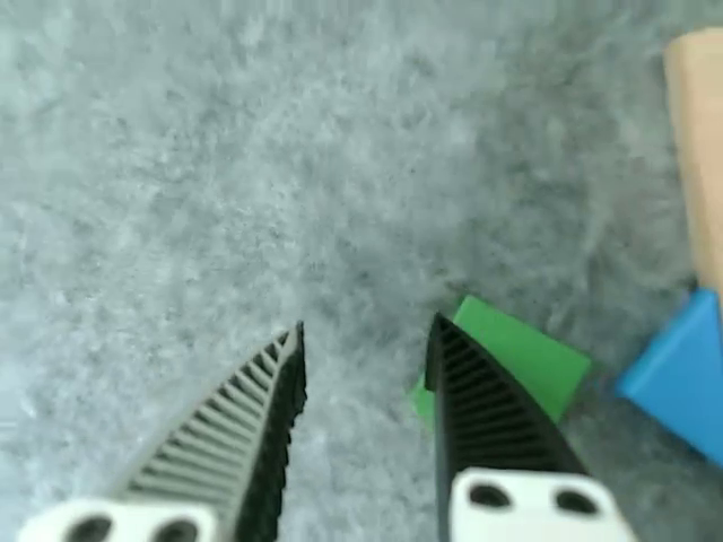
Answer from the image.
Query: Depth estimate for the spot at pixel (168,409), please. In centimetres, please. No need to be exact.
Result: 15 cm.
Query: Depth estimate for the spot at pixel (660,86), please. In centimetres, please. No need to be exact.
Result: 13 cm.
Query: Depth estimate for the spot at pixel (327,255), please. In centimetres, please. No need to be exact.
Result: 14 cm.
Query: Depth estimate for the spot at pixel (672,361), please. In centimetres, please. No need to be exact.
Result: 12 cm.
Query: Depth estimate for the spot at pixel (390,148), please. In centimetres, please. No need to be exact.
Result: 14 cm.
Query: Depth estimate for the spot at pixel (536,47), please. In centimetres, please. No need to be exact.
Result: 13 cm.
